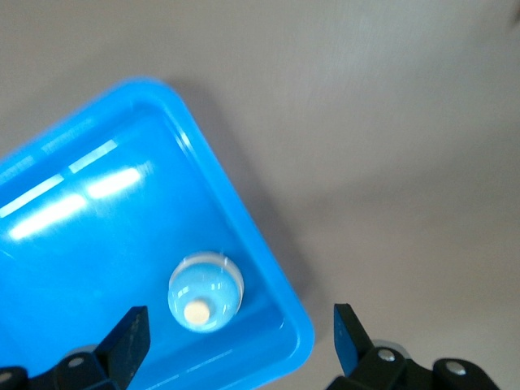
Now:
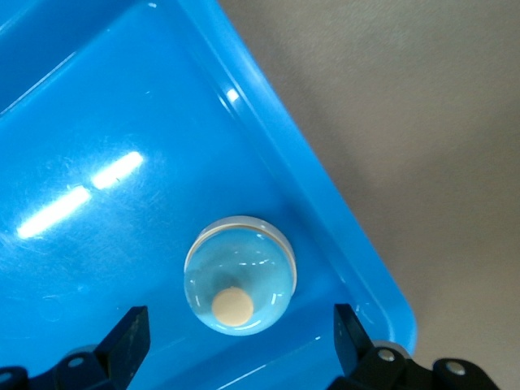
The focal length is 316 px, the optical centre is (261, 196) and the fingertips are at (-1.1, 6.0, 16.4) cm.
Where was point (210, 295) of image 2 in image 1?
[183, 305]
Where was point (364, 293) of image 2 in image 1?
[285, 314]
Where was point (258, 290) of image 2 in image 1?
[214, 302]
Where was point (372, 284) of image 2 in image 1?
[286, 309]
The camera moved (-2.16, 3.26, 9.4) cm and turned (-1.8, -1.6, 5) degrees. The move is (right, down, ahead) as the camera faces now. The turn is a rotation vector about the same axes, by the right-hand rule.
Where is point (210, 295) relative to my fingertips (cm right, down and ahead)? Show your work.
Match in image 1: (183, 305)
Lens distortion: small
With the camera's turn undone = (183, 305) rotated by (1.8, 1.6, -5) degrees = (202, 299)
Shift in x = 202 - 210 = -8 px, too small to triangulate
Depth ≈ 15.7 cm
Right of the camera = (x - centre x) · depth / focal length = (210 - 261) · 15.7 / 316 = -2.5 cm
Down from the camera = (y - centre y) · depth / focal length = (295 - 196) · 15.7 / 316 = 4.9 cm
From the fingertips = (right, down, depth) - fingertips = (-2.5, 4.9, 15.7) - (-1.1, 6.0, 16.4) = (-1.4, -1.1, -0.7) cm
Would the fingertips close on that exact spot? maybe
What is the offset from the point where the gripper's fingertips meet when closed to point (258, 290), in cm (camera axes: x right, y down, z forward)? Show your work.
Match in image 1: (214, 302)
Lens distortion: small
With the camera's turn undone = (214, 302) rotated by (1.8, 1.6, -5) degrees = (232, 294)
Shift in x = 232 - 258 = -26 px
Pixels from centre = 232 - 261 = -29 px
Depth = (focal length · move right - pixels from centre · move ahead) / shift = (316 · (-2.16) - (-29) · 9.4) / (-26) = (-682.56 - (-272.6)) / (-26) = -409.96 / (-26) = 15.8 cm
Right of the camera = (x - centre x) · depth / focal length = (258 - 261) · 15.8 / 316 = -0.2 cm
Down from the camera = (y - centre y) · depth / focal length = (290 - 196) · 15.8 / 316 = 4.7 cm
From the fingertips = (right, down, depth) - fingertips = (-0.2, 4.7, 15.8) - (-1.1, 6.0, 16.4) = (0.9, -1.3, -0.6) cm
Would the fingertips close on that exact spot? maybe
